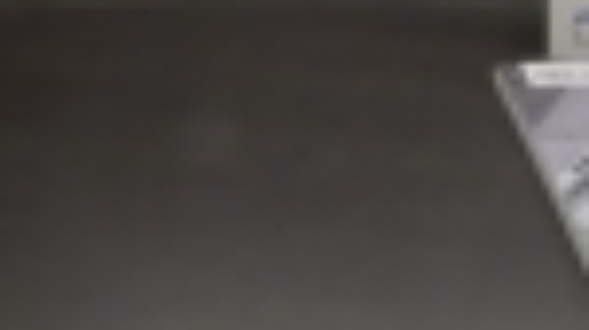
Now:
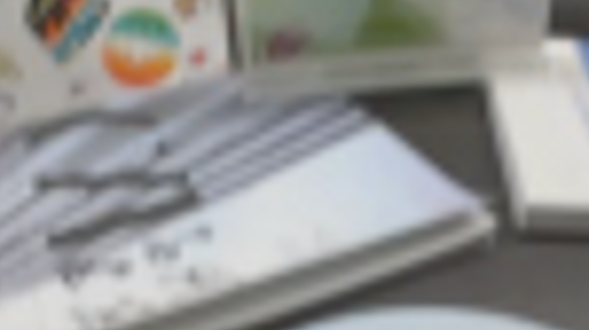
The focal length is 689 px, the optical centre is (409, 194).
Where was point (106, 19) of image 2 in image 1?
out of view
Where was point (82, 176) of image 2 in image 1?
out of view
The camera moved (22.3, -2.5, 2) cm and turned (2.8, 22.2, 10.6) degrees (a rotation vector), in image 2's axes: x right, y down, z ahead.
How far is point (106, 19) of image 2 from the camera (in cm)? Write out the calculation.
In image 1: out of view, so can't triangulate
Estimated depth ≈ 42.2 cm
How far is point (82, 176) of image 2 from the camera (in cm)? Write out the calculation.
In image 1: out of view, so can't triangulate
Estimated depth ≈ 35.2 cm
